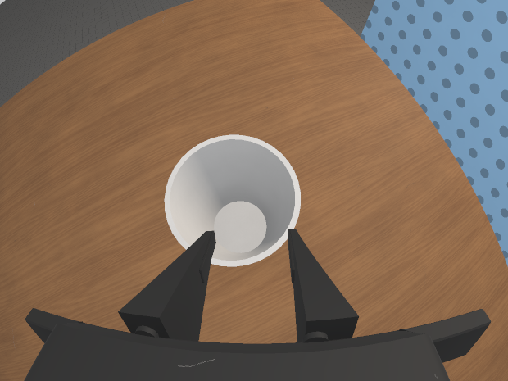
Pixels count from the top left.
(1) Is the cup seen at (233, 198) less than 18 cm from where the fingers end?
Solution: yes
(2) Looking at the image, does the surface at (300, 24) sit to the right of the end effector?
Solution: yes
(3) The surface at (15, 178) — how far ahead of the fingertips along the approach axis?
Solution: I'd say 11.7 cm.
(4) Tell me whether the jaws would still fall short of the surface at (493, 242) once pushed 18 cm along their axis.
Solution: no
